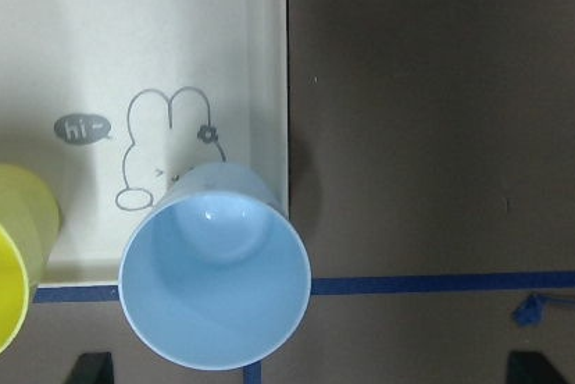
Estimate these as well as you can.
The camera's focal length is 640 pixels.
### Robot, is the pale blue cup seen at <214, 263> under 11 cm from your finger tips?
No.

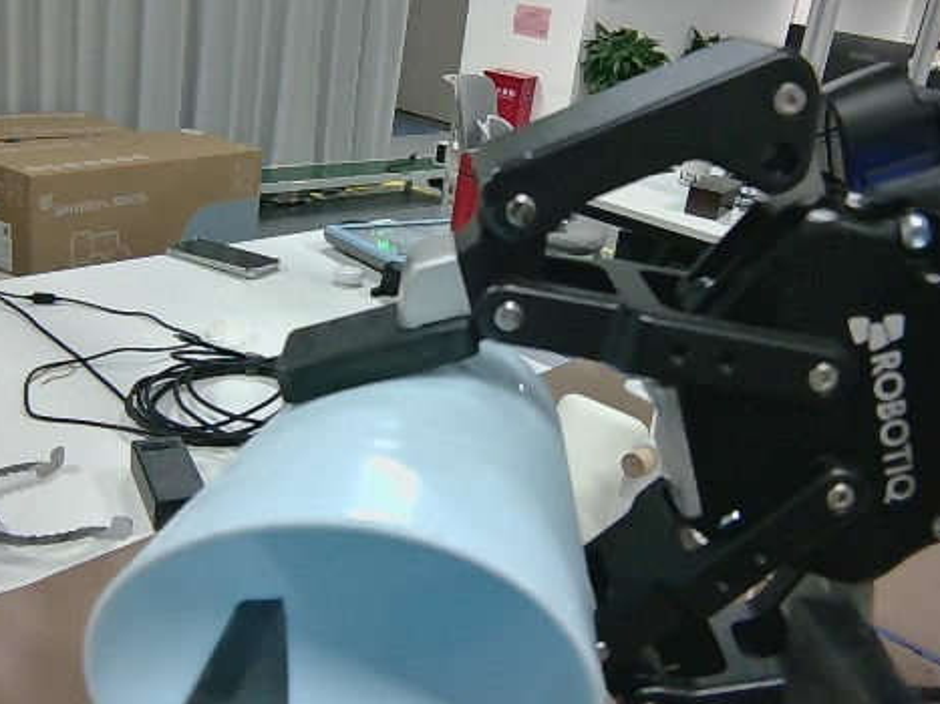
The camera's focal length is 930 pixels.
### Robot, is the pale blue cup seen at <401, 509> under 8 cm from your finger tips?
Yes.

